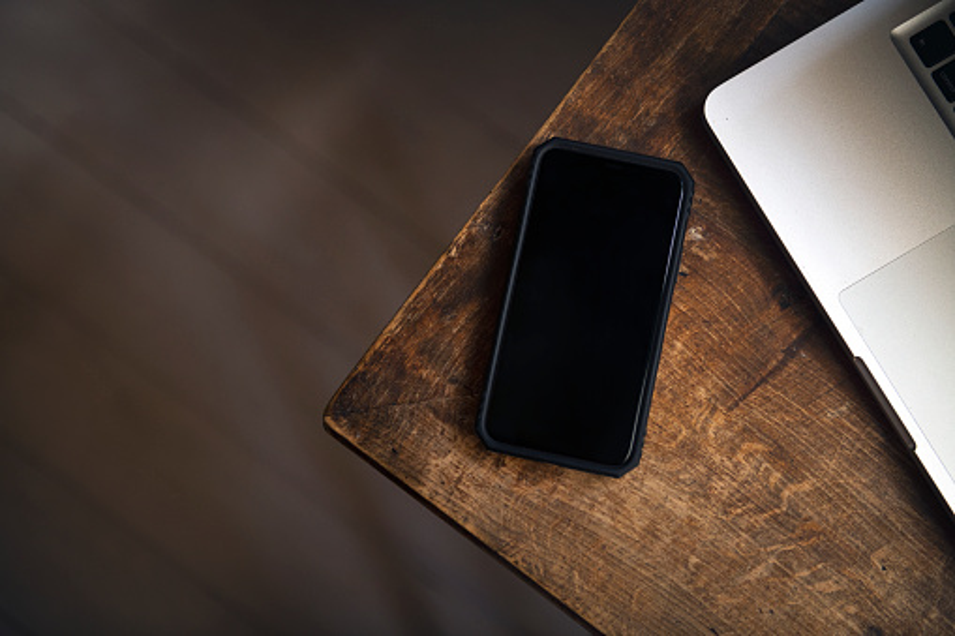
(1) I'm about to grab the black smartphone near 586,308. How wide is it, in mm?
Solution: 78 millimeters.
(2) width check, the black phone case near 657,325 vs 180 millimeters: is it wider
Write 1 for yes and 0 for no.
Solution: 0
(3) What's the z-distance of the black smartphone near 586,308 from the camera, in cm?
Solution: 49.5 centimeters.
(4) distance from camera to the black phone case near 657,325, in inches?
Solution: 19.4 inches.
